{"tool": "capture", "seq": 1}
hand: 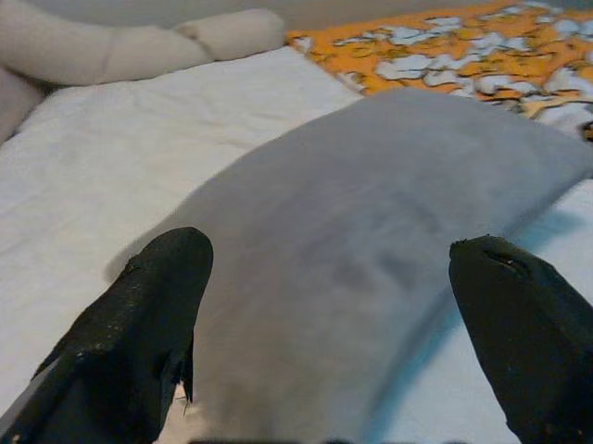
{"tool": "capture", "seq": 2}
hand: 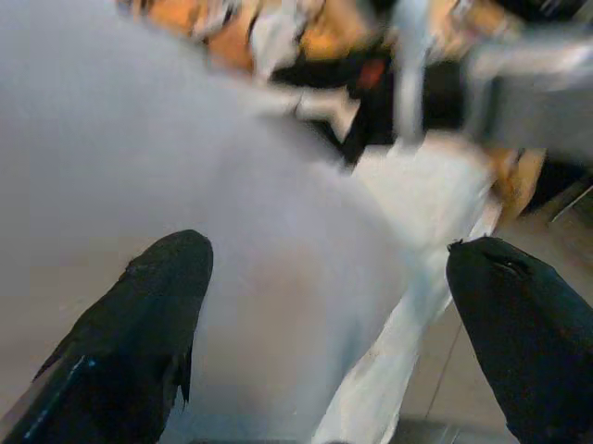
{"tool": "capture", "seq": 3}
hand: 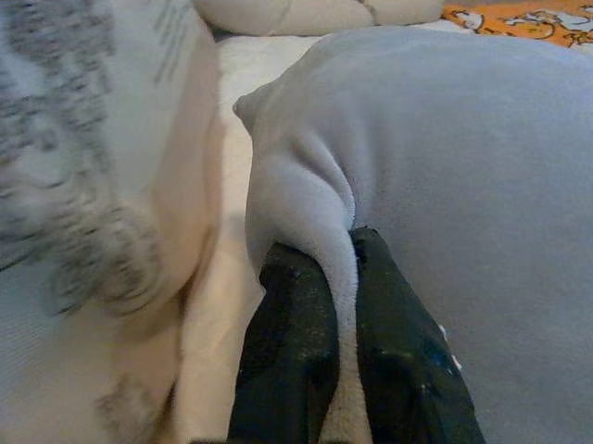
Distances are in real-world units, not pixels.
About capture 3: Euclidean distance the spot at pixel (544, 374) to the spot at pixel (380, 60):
109 mm
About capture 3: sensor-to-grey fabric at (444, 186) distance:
104 mm
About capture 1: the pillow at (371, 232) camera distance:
227 mm
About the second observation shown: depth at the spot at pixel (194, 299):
87 mm
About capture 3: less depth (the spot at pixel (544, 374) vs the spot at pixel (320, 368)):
the spot at pixel (320, 368)
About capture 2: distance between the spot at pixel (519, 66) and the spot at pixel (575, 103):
32 mm
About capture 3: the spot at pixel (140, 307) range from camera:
256 mm
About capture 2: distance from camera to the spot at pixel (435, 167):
472 mm
